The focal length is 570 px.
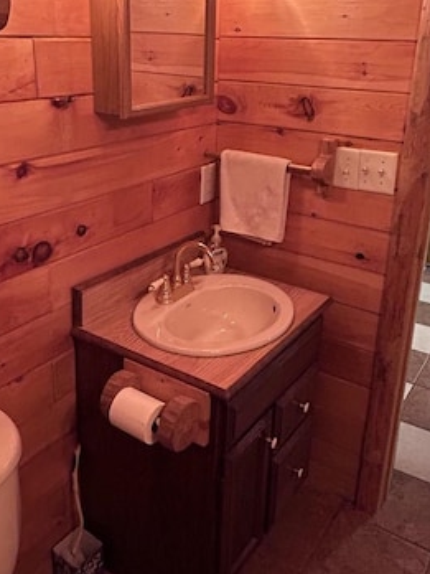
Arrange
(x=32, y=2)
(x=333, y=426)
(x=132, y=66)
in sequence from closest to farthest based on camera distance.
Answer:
(x=32, y=2) → (x=132, y=66) → (x=333, y=426)

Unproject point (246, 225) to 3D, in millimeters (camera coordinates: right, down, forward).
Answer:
(97, -216, 1851)

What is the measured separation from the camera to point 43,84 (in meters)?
1.22

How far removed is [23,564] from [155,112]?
4.18ft

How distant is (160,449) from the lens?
1465 millimetres

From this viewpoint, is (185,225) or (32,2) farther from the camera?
(185,225)

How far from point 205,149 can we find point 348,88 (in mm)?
489

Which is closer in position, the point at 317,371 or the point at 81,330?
the point at 81,330

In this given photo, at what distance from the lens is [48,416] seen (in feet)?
5.01

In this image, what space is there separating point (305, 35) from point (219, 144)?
0.45 meters

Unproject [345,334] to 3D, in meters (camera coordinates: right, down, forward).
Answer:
(0.40, 0.13, 1.84)

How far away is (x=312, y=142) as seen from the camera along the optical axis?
1687 mm

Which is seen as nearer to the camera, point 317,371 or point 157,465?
point 157,465

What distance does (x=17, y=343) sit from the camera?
4.47 ft

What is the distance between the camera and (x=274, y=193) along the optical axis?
1.75 meters

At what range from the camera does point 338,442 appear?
201cm

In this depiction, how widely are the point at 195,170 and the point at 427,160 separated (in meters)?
0.69

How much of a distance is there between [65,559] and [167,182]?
1.10 meters

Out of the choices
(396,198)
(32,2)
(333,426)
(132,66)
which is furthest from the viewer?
(333,426)

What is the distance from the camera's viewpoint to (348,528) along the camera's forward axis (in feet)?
6.53

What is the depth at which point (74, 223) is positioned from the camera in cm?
141

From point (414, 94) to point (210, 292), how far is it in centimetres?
80

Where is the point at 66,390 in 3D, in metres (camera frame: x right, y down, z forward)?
(-0.40, 0.26, 1.55)
